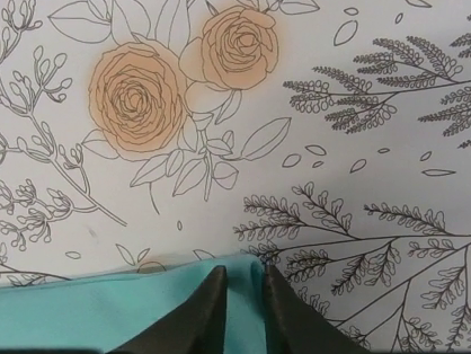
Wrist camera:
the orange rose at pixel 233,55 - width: 3 cm
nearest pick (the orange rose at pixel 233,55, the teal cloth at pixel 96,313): The orange rose
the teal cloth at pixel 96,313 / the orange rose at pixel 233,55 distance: 11 cm
